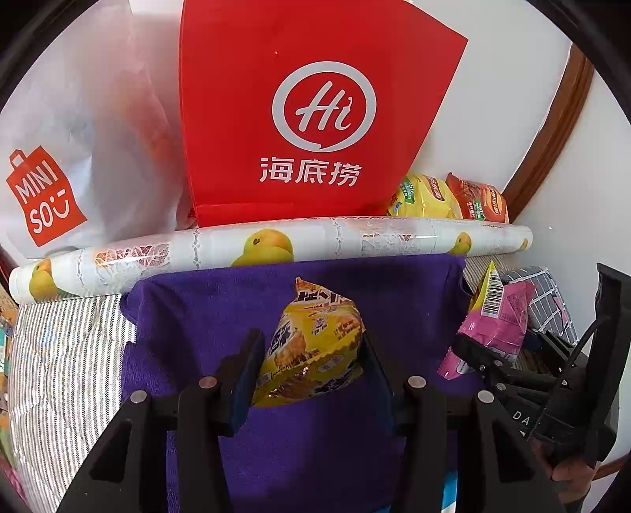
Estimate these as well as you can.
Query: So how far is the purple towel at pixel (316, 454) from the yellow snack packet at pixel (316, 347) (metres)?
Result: Roughly 0.117 m
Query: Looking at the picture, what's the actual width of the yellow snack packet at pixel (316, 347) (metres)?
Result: Roughly 0.047 m
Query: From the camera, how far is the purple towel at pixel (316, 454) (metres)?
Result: Roughly 0.146 m
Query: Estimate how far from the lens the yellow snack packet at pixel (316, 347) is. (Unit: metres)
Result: Roughly 0.096 m
